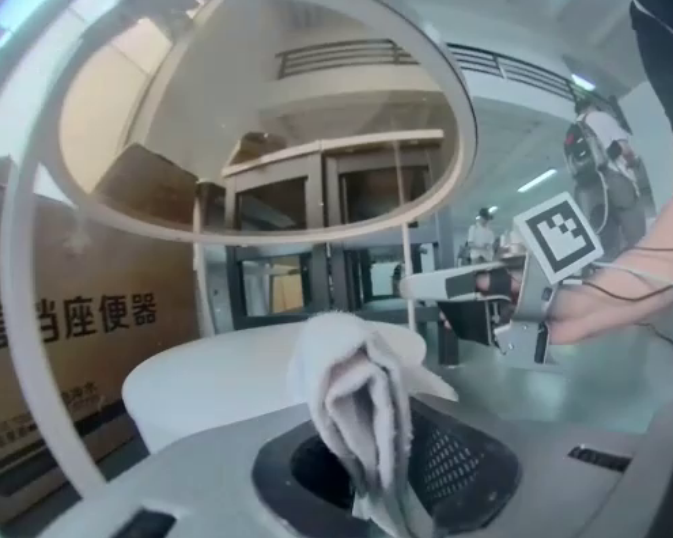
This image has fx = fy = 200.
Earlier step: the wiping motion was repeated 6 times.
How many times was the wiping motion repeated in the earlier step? 6 times.
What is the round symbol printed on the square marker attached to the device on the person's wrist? The symbol on the square marker is not round; it is a blocky black-and-white pattern.
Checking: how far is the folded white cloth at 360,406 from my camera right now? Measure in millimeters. It's 76 mm away.
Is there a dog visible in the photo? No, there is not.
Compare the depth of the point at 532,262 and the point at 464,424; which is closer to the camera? It's the point at 464,424.
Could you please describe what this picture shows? The picture shows a light-coloured cloth held at a dark gripper opening in front of a white rounded object, with a cardboard box on the left, a dark-framed structure behind, and a person's arm wearing a device with a square marker on the right.
